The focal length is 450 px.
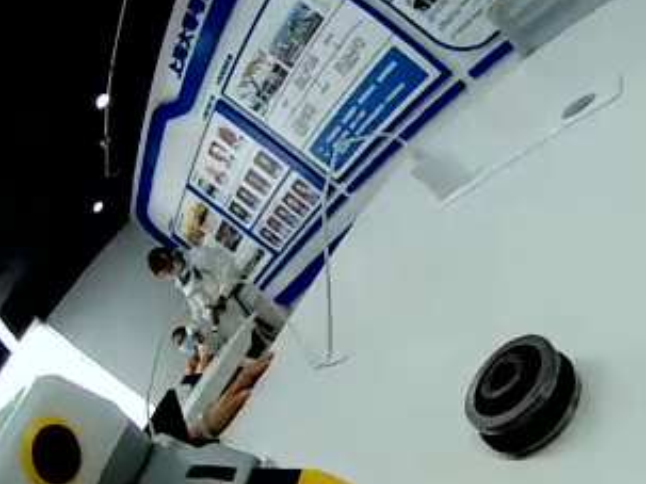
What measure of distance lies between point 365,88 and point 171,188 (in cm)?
215.4

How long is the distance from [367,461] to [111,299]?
15.071 feet

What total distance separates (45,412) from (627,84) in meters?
0.43

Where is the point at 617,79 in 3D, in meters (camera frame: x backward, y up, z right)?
(-0.327, 0.165, 0.246)

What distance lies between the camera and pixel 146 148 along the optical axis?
3.67 m

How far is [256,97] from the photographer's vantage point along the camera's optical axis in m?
2.78

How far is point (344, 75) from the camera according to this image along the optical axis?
2.40m

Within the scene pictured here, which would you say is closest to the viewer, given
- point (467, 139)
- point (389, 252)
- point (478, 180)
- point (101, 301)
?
point (478, 180)

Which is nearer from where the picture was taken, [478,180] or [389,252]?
[478,180]

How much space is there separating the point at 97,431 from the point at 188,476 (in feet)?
0.14

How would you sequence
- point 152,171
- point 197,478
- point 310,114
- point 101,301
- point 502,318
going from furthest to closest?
point 101,301
point 152,171
point 310,114
point 502,318
point 197,478

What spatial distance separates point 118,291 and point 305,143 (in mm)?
2649

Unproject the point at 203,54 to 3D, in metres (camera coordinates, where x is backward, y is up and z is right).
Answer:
(-2.708, 1.253, -0.794)

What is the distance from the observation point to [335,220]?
3200 millimetres

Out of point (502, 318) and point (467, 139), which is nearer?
point (502, 318)

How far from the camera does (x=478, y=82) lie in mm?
2066

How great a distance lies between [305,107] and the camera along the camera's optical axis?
2.67 m

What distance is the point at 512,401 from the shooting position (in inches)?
5.23

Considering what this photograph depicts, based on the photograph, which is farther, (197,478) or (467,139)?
(467,139)

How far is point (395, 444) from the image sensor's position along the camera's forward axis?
21.3cm

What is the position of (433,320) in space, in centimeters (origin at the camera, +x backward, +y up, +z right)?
(-28.7, -5.1, 7.3)

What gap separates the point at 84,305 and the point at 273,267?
2045mm

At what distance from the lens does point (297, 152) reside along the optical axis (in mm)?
2951
